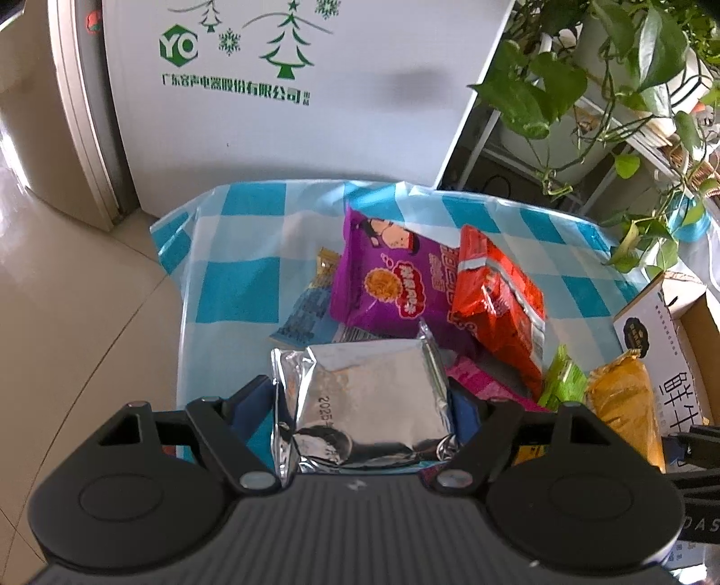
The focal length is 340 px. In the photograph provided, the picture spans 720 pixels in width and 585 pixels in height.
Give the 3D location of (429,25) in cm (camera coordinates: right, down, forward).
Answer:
(6.1, -23.2, 20.6)

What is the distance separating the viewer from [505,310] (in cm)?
18.3

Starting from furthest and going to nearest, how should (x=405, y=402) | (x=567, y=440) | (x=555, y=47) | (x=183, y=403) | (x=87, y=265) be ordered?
(x=87, y=265) > (x=555, y=47) > (x=183, y=403) > (x=405, y=402) > (x=567, y=440)

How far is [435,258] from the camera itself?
216mm

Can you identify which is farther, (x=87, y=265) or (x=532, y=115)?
(x=87, y=265)

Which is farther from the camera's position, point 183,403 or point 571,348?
point 571,348

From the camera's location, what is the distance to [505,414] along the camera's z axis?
0.09m

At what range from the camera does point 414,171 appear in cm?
33.2

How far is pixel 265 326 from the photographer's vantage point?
8.17 inches

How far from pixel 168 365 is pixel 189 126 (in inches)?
13.89

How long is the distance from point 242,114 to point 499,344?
36.1 cm

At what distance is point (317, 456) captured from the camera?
111 millimetres

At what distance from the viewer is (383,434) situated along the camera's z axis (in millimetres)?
114

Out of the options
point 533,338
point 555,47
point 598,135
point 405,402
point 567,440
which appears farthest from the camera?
point 555,47

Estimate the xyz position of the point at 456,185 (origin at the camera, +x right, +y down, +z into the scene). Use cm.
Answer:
(18.7, -21.9, 58.4)

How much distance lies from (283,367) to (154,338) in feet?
1.48

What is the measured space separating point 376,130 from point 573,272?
26.5 centimetres

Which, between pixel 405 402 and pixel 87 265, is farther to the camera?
pixel 87 265

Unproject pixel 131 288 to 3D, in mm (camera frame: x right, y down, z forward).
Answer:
(-405, -24, 506)

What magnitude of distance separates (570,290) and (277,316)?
0.29 m

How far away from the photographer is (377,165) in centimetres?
34.0

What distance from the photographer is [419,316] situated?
0.19 meters

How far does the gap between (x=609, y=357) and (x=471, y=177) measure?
24.84 inches
